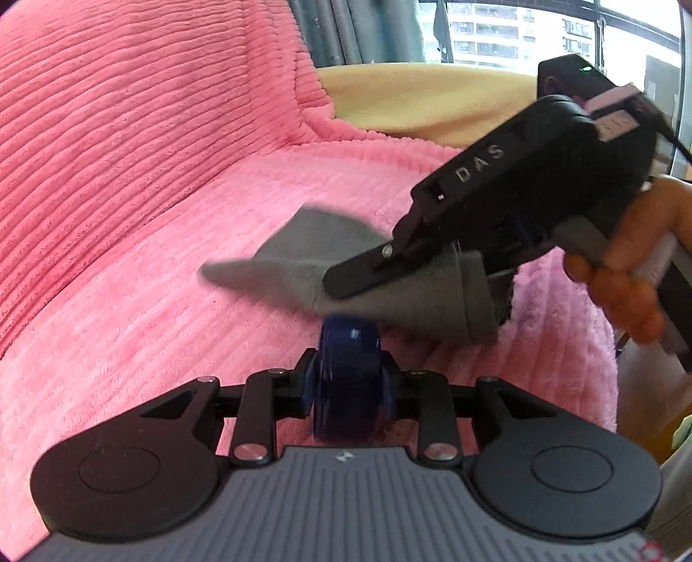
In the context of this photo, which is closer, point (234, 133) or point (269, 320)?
point (269, 320)

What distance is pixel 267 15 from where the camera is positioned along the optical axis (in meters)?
0.416

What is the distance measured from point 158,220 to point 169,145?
4.16 inches

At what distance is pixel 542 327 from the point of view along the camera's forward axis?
0.565 feet

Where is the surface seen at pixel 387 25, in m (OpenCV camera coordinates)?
(0.081, -0.520, 0.478)

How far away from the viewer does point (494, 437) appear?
69 mm

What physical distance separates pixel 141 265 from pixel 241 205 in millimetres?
144

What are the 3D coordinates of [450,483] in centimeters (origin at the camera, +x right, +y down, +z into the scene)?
(2.0, 3.9, 5.2)

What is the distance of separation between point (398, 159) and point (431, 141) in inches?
4.65

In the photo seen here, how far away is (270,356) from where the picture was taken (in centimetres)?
20.0

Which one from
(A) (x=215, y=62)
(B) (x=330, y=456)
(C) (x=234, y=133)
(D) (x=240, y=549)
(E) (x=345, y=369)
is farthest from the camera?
(C) (x=234, y=133)

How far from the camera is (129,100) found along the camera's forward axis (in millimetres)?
281

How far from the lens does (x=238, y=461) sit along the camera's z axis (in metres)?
0.058

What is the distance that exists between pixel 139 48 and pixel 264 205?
0.290 meters

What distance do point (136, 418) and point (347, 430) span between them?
0.081 meters

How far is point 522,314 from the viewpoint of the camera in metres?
0.184

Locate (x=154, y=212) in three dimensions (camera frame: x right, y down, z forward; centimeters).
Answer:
(-25.9, -9.9, 36.8)

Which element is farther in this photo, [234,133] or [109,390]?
[234,133]

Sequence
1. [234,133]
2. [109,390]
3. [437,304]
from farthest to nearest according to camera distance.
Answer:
1. [234,133]
2. [109,390]
3. [437,304]

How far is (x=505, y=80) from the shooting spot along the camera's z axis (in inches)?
14.73

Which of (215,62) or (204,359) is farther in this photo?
(215,62)

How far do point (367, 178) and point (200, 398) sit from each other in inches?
14.49

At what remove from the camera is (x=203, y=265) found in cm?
28.4
